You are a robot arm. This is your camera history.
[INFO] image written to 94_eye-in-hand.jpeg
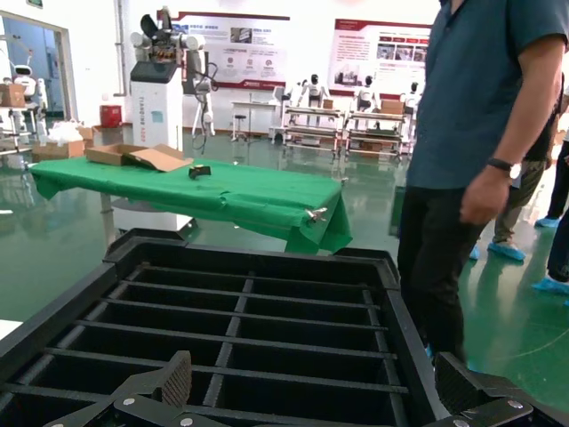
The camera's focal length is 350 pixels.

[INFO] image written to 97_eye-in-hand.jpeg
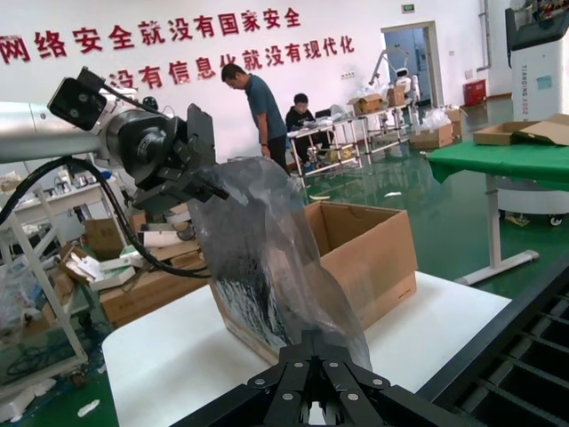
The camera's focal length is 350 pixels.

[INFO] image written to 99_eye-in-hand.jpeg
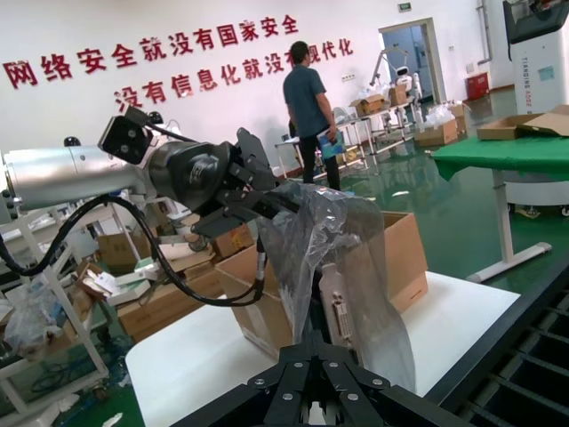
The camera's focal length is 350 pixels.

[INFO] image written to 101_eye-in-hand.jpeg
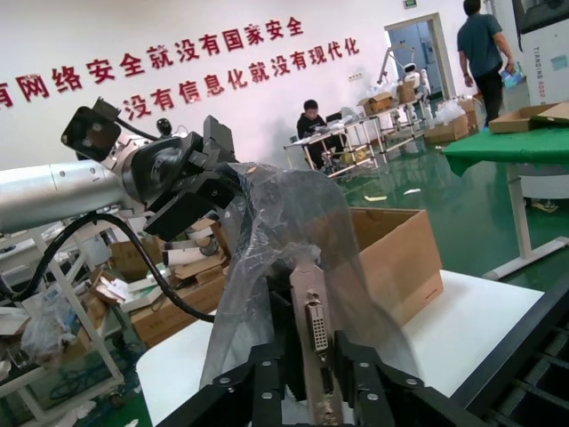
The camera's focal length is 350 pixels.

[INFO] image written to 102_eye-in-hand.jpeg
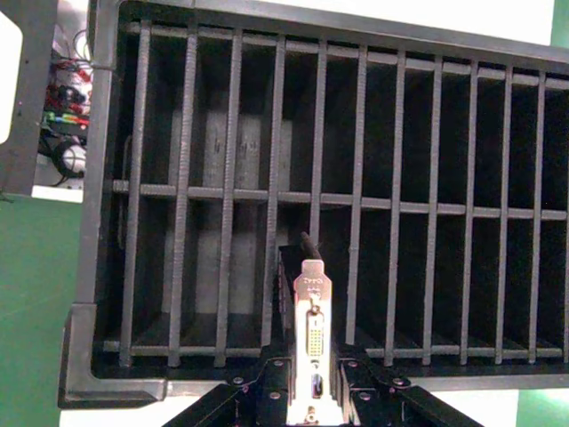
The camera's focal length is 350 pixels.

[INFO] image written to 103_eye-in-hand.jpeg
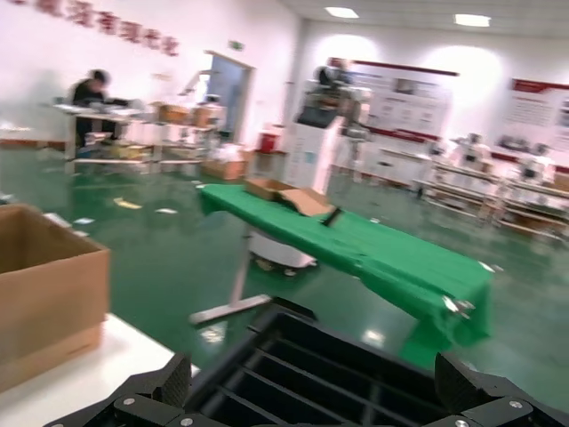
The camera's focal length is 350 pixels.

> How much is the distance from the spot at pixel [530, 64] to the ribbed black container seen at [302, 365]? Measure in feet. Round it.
around 21 feet
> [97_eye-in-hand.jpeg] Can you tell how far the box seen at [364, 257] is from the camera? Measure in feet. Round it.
around 2 feet
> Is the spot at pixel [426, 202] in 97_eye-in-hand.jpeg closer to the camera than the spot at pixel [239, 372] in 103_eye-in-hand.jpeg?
no
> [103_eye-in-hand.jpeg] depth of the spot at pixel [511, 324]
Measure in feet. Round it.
around 8 feet
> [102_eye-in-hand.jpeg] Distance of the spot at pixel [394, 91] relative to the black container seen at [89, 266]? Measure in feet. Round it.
around 1 foot
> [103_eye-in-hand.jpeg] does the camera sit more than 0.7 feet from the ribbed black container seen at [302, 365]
yes
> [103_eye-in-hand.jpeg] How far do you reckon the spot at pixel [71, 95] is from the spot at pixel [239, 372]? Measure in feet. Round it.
around 16 feet
